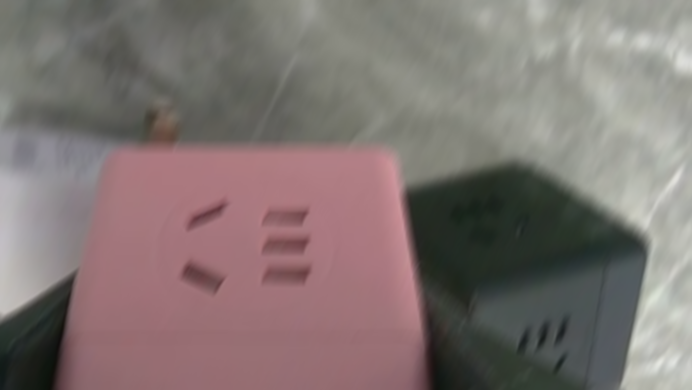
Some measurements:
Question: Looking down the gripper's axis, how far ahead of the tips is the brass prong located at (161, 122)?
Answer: 2.1 inches

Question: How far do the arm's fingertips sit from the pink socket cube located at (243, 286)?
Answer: 1.6 inches

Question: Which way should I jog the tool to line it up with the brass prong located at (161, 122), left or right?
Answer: Left

